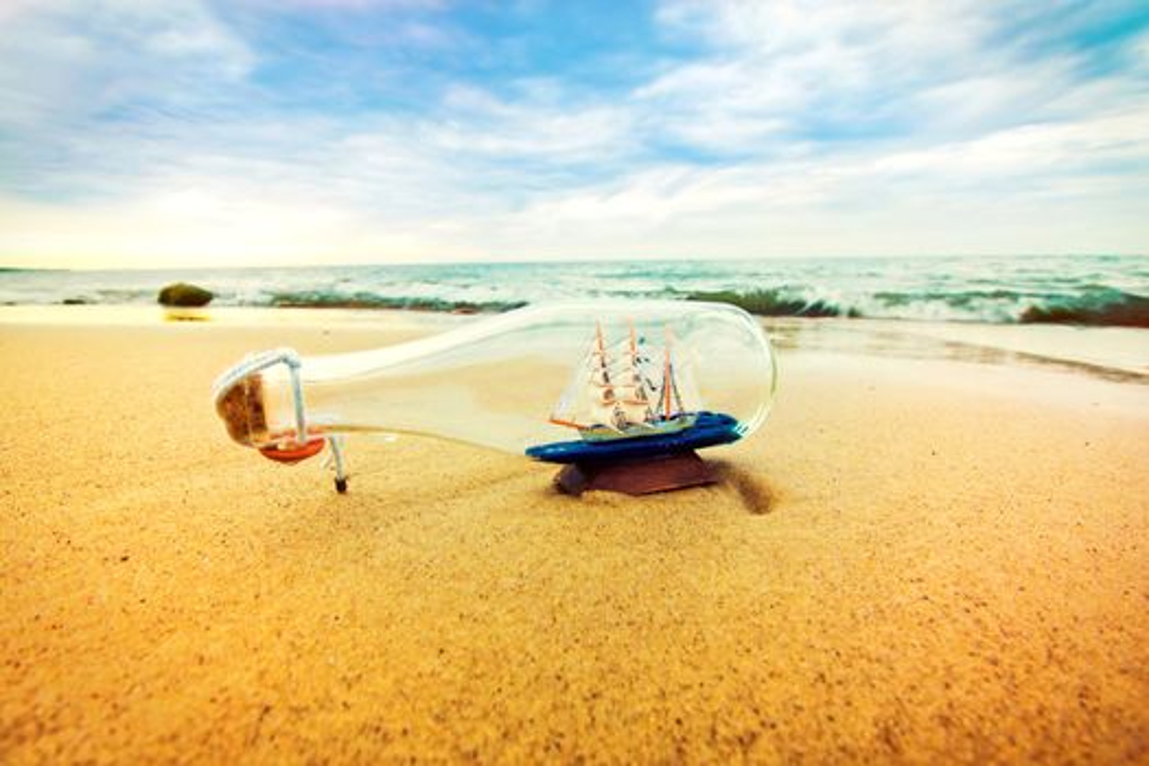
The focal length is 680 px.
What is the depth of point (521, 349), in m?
0.18
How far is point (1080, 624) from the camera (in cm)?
13.3
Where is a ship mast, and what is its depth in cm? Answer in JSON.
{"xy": [666, 377], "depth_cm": 19.0}
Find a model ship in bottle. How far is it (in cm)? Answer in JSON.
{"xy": [633, 405], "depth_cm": 18.7}
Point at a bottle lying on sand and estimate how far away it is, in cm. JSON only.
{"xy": [521, 386], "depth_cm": 18.2}
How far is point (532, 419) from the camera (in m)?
0.18
